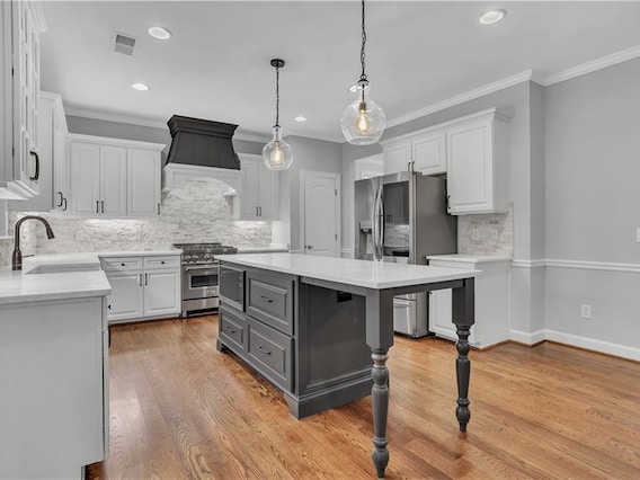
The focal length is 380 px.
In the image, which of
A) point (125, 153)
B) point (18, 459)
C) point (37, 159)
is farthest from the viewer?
point (125, 153)

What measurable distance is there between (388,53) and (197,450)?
343cm

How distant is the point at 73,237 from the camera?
4980mm

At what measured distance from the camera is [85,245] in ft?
16.6

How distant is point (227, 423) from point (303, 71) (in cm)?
325

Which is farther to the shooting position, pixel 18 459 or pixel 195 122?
pixel 195 122

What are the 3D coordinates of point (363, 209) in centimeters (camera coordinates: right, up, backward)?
(56, 40, -493)

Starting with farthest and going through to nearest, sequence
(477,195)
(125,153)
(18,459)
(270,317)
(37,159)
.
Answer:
(125,153) → (477,195) → (270,317) → (37,159) → (18,459)

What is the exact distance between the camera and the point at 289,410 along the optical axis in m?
2.47

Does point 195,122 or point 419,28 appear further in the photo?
point 195,122

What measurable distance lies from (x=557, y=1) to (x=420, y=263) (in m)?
2.50

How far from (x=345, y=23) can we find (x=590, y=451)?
3215 mm

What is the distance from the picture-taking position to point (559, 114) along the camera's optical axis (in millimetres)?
3935

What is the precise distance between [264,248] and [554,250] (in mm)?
3954

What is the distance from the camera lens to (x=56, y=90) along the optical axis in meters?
4.23

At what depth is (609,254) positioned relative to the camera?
142 inches

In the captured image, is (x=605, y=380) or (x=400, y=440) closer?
(x=400, y=440)

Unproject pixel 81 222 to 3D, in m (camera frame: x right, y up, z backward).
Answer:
(-3.19, 0.23, -5.04)

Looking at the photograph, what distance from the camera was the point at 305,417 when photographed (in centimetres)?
239

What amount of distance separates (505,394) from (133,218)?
187 inches

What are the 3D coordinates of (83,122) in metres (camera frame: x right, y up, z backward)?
(-3.13, 1.56, -4.97)

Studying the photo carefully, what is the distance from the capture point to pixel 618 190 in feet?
11.6

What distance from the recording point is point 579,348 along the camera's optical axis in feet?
12.4
